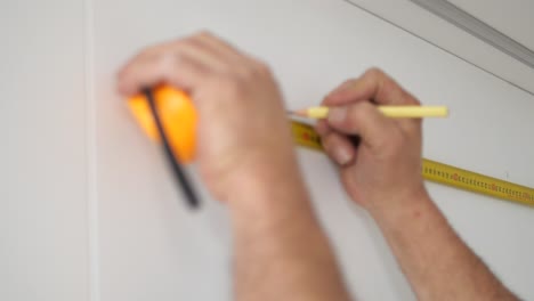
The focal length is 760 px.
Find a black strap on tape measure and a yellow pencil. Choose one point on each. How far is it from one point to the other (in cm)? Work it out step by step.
Black strap on tape measure: pixel (171, 156), depth ≈ 64.6 cm
Yellow pencil: pixel (385, 111), depth ≈ 81.7 cm
Offset in the image plane ≈ 21.4 cm
Depth offset = 81.7 - 64.6 = 17.1 cm
Distance = √(offset in the image plane² + depth offset²) = √(21.4² + 17.1²) = 27.4 cm
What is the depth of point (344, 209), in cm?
85.9
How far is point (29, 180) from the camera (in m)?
0.653
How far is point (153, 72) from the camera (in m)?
0.649
